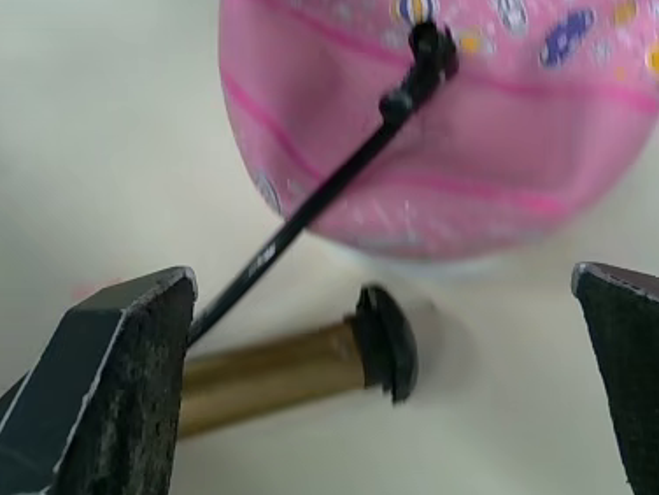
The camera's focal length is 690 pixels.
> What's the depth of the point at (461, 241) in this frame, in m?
0.242 metres
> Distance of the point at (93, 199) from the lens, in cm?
31.7 centimetres
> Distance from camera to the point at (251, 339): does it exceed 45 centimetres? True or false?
False
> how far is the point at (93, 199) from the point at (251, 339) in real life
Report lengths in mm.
104 millimetres
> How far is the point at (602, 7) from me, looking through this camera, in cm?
22.9 centimetres
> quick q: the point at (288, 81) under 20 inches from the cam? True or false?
True
